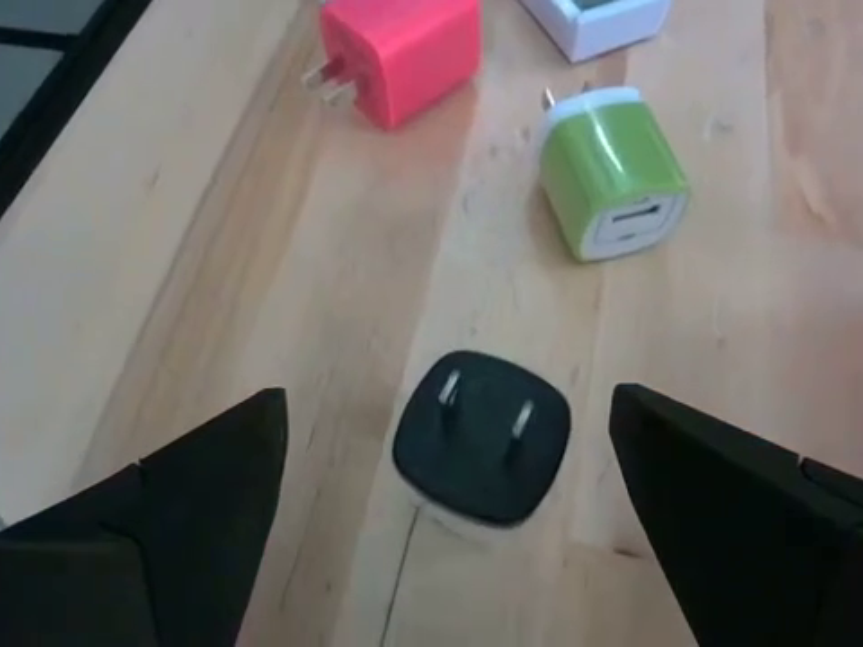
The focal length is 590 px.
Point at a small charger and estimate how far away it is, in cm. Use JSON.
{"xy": [486, 437], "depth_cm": 10.5}
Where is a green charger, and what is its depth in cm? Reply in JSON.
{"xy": [612, 171], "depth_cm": 14.3}
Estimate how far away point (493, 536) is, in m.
0.13
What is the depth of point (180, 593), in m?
0.07
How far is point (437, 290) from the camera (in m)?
0.16
